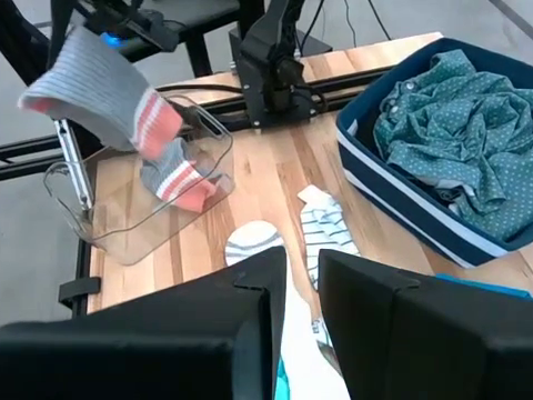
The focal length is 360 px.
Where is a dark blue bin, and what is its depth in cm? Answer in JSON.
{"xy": [456, 239], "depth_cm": 44.8}
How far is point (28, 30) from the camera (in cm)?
48.1
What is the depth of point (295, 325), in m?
0.46
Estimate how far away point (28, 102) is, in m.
0.35
